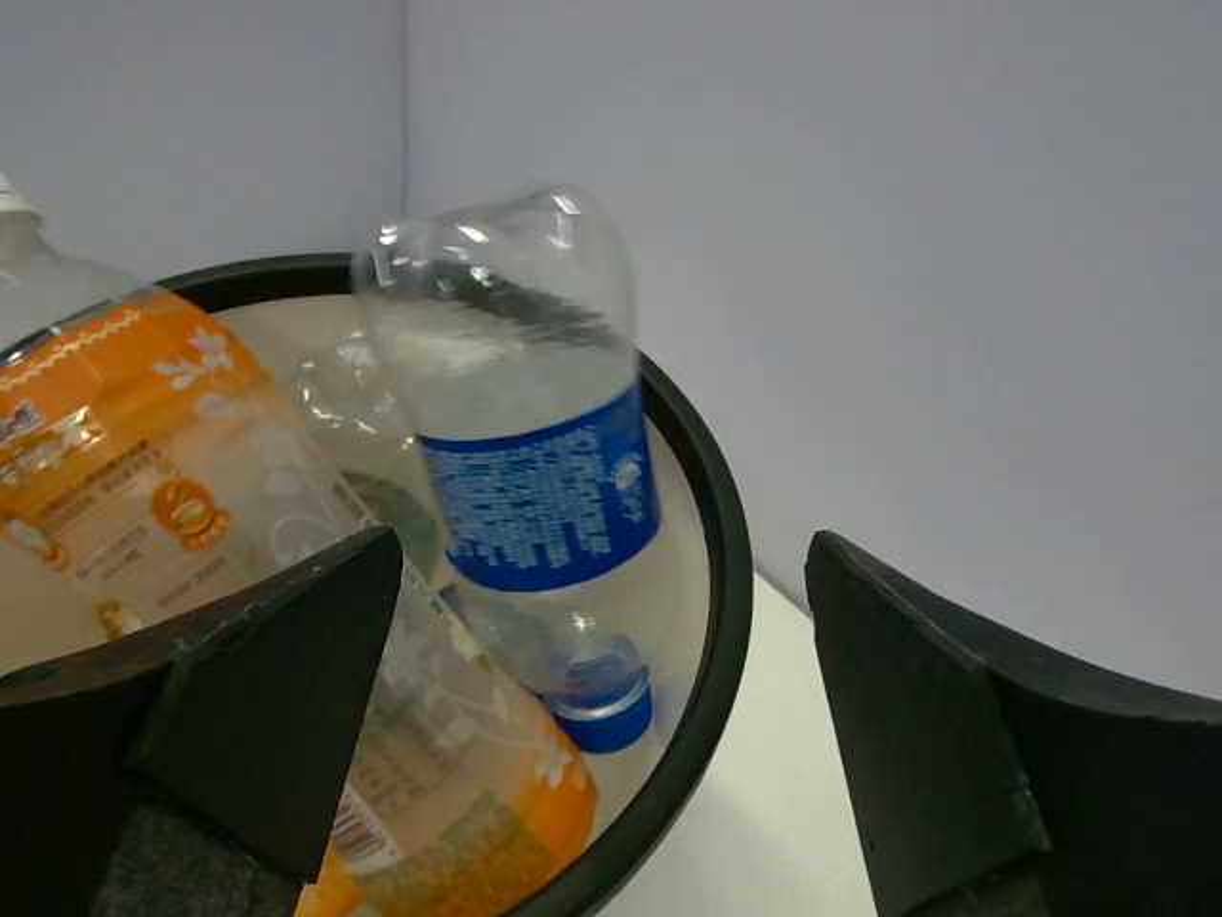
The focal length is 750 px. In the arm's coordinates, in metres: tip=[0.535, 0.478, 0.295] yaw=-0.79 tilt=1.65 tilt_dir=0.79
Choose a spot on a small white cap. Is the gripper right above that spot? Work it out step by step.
Small white cap: pixel (10, 209)
Spot straight below the gripper: (572, 684)
Gap right in the picture ≈ -0.128 m
Gap up in the picture ≈ 0.052 m
Picture right, in the arm's axes = (cos(yaw), sin(yaw)) = (cos(-0.79), sin(-0.79)) = (0.704, -0.710)
Picture up, in the arm's axes = (-sin(yaw), cos(yaw)) = (0.710, 0.704)
Move = gap right × picture right + gap up × picture up = -0.128 × (0.704, -0.710) + 0.052 × (0.710, 0.704) = (-0.053, 0.127) m
New position = tip + move = (0.535, 0.478) + (-0.053, 0.127) = (0.482, 0.605) m
Length of the move = √((-0.053)² + 0.127²) = 0.138 m
Lined up (within 0.02 m)? 0.138 ≥ 0.02, so no
